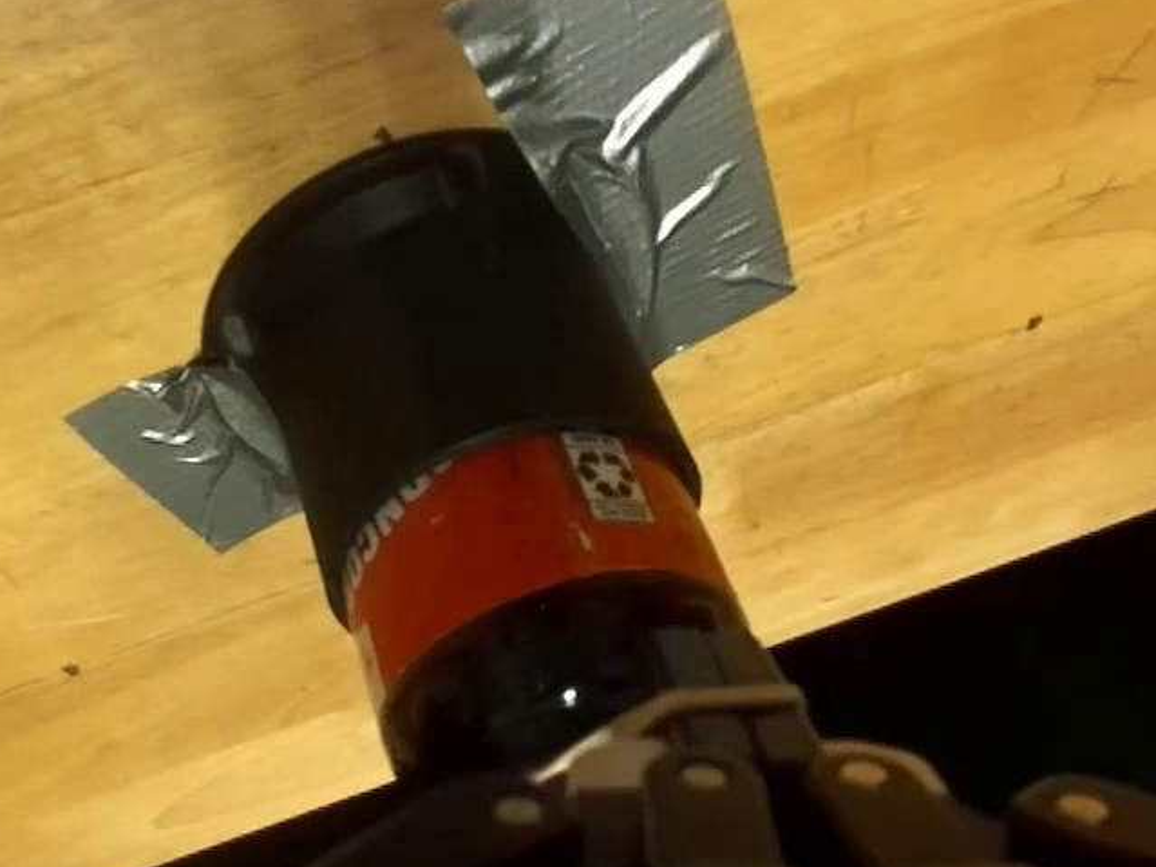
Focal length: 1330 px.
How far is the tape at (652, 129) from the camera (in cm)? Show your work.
Actual size ≈ 4.7 cm
Edges: (545, 185), (745, 79)
Apparent size = √((745 - 545)² + (185 - 79)²) = 226 px
Distance = focal length · actual size / apparent size = 1330 · 4.7 / 226 = 27.7 cm
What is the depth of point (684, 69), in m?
0.27
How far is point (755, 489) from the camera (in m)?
0.41
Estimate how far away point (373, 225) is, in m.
0.26
